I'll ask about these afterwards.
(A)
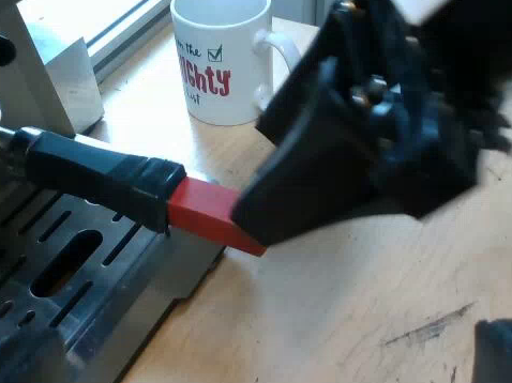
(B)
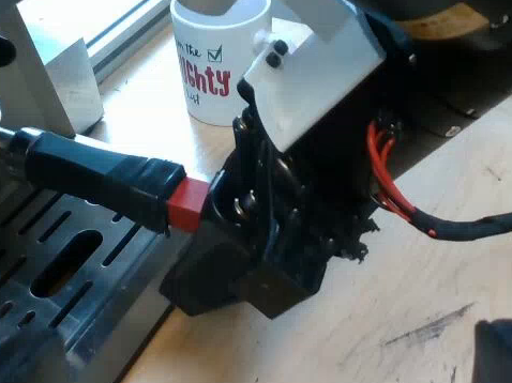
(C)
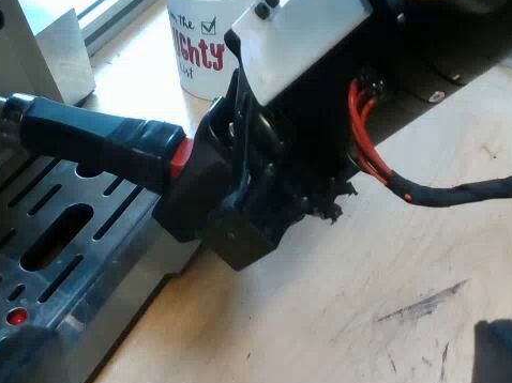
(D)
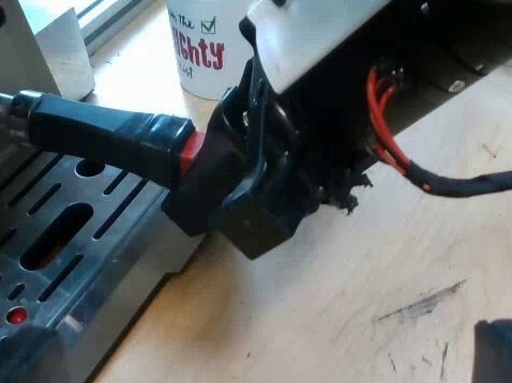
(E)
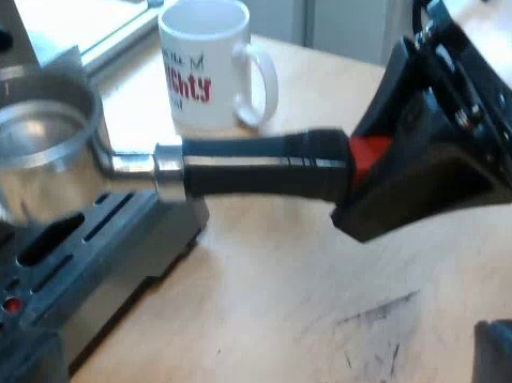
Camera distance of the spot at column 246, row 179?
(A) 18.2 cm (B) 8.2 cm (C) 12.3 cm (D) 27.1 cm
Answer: D
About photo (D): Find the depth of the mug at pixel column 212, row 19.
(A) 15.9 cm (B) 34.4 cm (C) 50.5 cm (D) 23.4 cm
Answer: C
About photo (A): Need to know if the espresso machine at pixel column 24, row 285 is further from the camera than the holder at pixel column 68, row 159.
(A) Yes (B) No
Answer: A
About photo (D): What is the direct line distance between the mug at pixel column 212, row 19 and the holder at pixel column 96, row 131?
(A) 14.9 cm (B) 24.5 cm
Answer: B
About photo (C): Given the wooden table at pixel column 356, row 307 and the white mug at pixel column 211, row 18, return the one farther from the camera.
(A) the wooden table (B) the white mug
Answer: B
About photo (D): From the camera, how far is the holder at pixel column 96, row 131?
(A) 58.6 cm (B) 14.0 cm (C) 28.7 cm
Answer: C
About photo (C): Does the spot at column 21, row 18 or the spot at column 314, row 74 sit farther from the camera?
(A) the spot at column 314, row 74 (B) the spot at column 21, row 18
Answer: B
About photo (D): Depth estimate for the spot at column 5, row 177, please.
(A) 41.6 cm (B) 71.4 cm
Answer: A
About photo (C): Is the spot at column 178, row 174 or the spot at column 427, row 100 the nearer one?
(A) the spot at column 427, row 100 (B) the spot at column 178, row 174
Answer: A
